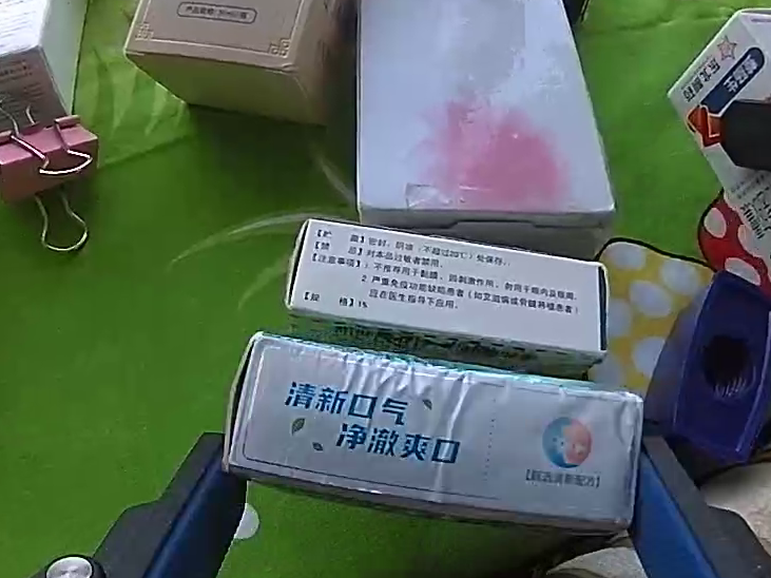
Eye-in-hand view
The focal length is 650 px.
**To put the pink binder clip at (x=36, y=159) at the white-green box at (x=447, y=296), which way in the frame must it move? Answer with up or down.**
down

**Toward which side of the frame must the white-green box at (x=447, y=296) be moved to get to the pink binder clip at (x=36, y=159)? Say left or right.**
left

**To get to the white-green box at (x=447, y=296), what vertical direction in the photo does the silver-blue toothpaste box at (x=431, y=439) need to move in?**
up

**The silver-blue toothpaste box at (x=431, y=439) is where the pink binder clip at (x=36, y=159) has to end up. Which way does it move, left or right?**
right

**Measured against the pink binder clip at (x=36, y=159), does the pink stain at (x=479, y=116) sit left or right in the frame?**
right

